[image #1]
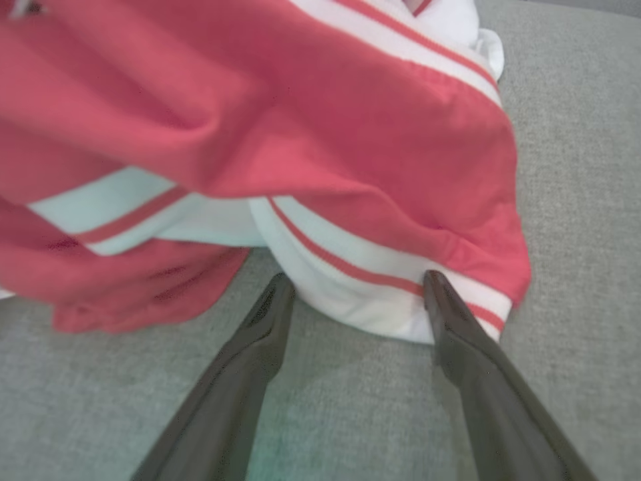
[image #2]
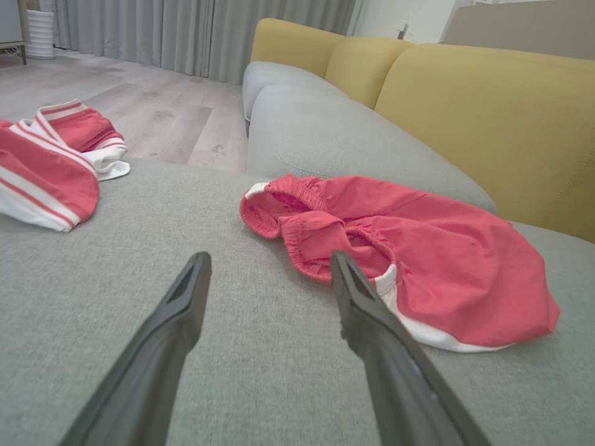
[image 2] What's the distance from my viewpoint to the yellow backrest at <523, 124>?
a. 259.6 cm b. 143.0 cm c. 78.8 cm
c
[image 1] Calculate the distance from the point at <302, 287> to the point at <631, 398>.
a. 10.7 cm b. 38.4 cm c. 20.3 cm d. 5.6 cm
a
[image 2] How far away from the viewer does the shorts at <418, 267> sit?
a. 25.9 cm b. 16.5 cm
a
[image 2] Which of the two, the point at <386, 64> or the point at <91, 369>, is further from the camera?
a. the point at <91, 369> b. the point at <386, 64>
b
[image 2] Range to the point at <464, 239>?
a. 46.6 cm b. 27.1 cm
b
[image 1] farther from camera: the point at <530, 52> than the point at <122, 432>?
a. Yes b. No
a
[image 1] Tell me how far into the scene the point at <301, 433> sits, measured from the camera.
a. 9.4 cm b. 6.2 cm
a
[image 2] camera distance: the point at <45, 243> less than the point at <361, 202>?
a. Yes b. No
a
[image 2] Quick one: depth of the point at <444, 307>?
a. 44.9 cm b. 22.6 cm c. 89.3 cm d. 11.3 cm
b
